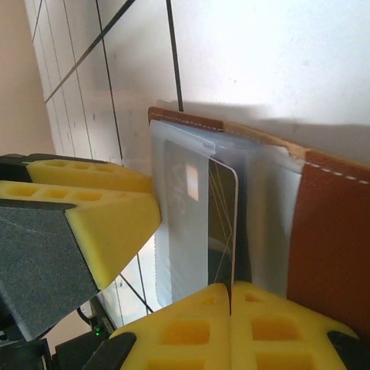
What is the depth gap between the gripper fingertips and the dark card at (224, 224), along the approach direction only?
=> 8 millimetres
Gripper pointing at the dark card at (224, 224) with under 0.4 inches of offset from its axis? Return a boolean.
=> False
